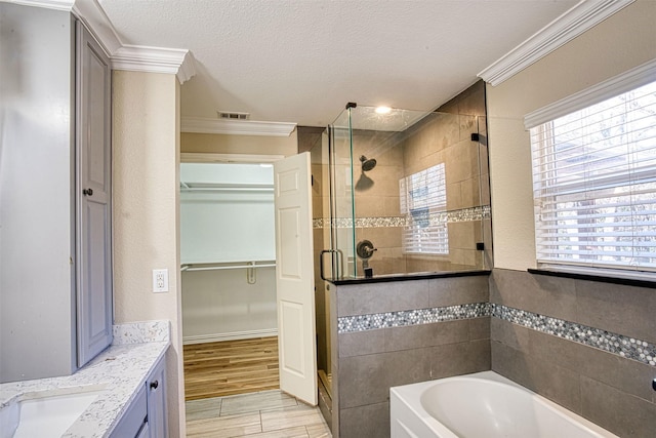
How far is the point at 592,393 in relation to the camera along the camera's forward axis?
147cm

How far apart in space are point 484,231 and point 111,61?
2528mm

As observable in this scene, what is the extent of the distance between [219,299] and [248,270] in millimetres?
530

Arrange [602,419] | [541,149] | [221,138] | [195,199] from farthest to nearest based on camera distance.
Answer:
[195,199] → [221,138] → [541,149] → [602,419]

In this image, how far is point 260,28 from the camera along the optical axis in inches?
61.2

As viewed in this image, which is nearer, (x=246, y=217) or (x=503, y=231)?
(x=503, y=231)

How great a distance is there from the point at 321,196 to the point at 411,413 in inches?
75.5

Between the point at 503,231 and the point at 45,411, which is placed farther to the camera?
the point at 503,231

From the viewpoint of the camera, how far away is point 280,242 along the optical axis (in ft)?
9.46

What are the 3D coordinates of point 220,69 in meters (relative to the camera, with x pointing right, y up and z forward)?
(-0.68, 0.95, 1.95)

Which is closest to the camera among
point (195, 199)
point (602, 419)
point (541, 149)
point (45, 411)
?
point (45, 411)

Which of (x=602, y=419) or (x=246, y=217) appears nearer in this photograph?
(x=602, y=419)

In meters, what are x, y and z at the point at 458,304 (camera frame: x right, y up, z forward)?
(0.90, -0.59, 2.11)

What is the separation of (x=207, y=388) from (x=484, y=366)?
241cm

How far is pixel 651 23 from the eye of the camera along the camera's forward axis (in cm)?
123

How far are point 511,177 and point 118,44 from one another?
2379 mm

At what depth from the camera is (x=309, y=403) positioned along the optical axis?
259 centimetres

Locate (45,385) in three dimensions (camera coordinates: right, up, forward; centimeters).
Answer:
(-110, -65, 120)

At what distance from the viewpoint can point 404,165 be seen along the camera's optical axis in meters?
2.69

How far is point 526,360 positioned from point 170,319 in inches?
82.5

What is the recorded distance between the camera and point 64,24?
4.29ft

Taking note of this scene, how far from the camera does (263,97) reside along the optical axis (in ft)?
7.83

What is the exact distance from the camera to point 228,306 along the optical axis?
4176 mm
